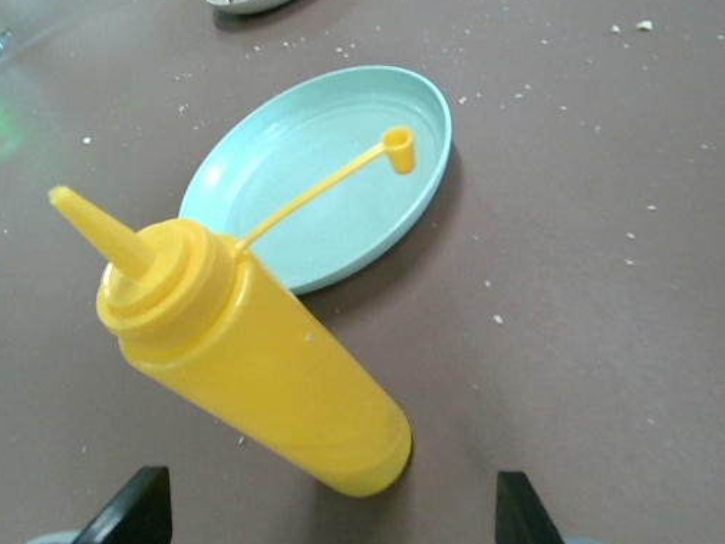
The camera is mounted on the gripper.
[request] What's the spatial distance between pixel x=124, y=322 and pixel x=342, y=35 in millimeters? Tell me briefly.
[reply] About 429 mm apart.
[request] What is the Euclidean distance between pixel x=32, y=284 and pixel x=437, y=415 in millimeters? Tell me briefly.
[reply] Approximately 385 mm.
[request] Roughly how far is pixel x=210, y=124 from pixel x=442, y=330 in the actual scene in millimeters? Answer in a sentence.
[reply] That's roughly 334 mm.
